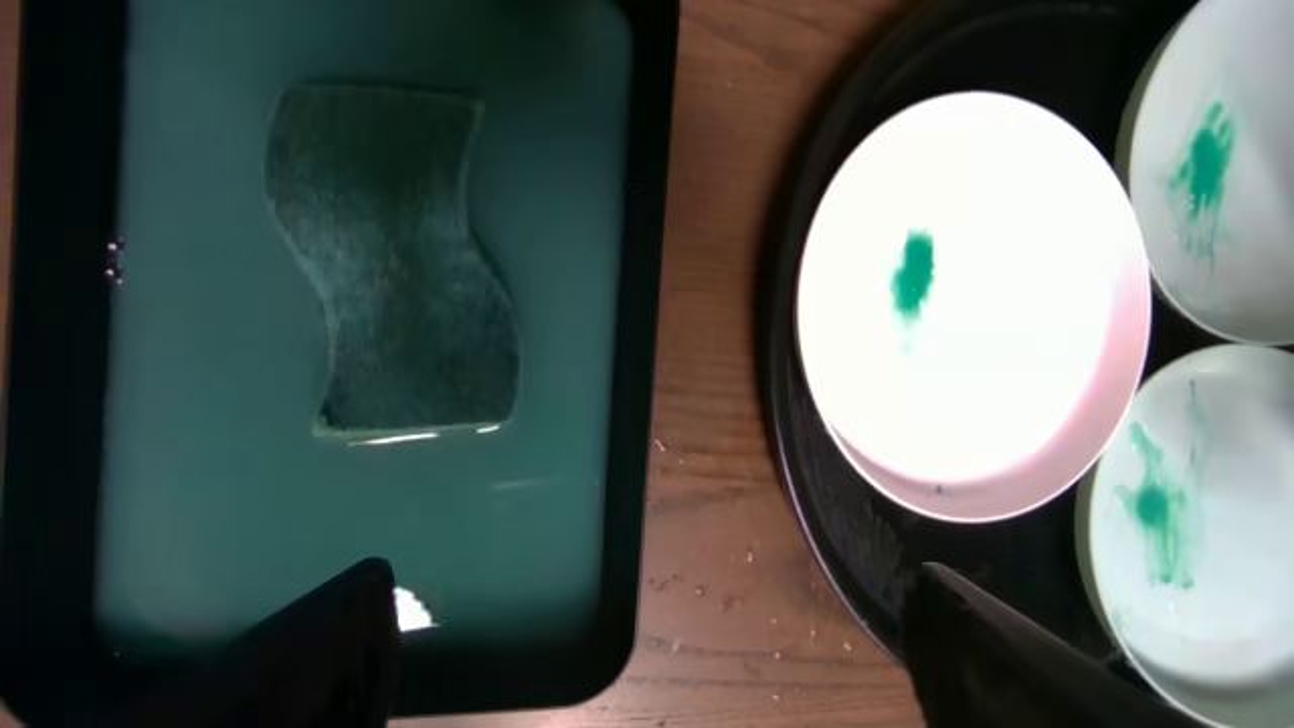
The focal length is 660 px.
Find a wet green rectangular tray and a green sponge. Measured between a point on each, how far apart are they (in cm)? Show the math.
Wet green rectangular tray: pixel (87, 553), depth ≈ 21.7 cm
Green sponge: pixel (371, 142), depth ≈ 23.0 cm
Difference in the image plane ≈ 16.7 cm
Depth difference = 23.0 − 21.7 = 1.3 cm
Distance = √(difference in the image plane² + depth difference²) = √(16.7² + 1.3²) = 16.8 cm
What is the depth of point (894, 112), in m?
0.285
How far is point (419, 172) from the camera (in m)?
0.235
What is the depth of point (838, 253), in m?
0.275
